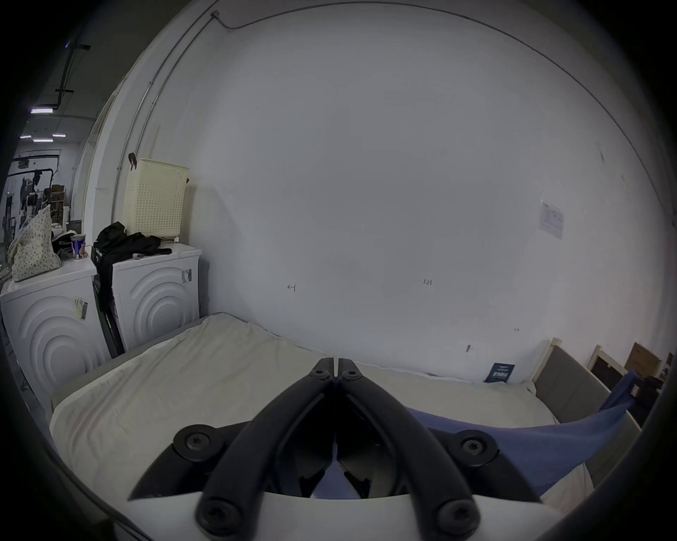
1. Can you tell how far the point at (310, 217) is from the camera, in inches? Roughly is fine.
34 inches from the camera.
2. Depth check: is the point at (342, 151) in front of the point at (235, 419) from the camera's point of view?
No.
3. How far does the point at (289, 359) lie from the point of view of this shot, in inches? Roughly is fine.
I'd estimate 34 inches.
4. Can you measure the point at (242, 145) to the point at (289, 359), in inches? Roughly is fine.
About 42 inches, straight-line.
5. How far does the point at (359, 250) sit from the point at (310, 217), in inches? Roughly is fine.
10 inches
6. What's the distance to the point at (242, 145) from the camera position, in inches? Roughly is fine.
31 inches.
7. Report the depth value at the point at (359, 250). Measure in inches. Roughly is fine.
That's 34 inches.
8. Distance of the point at (366, 266) from the lens, in inches? Roughly is fine.
35 inches, roughly.
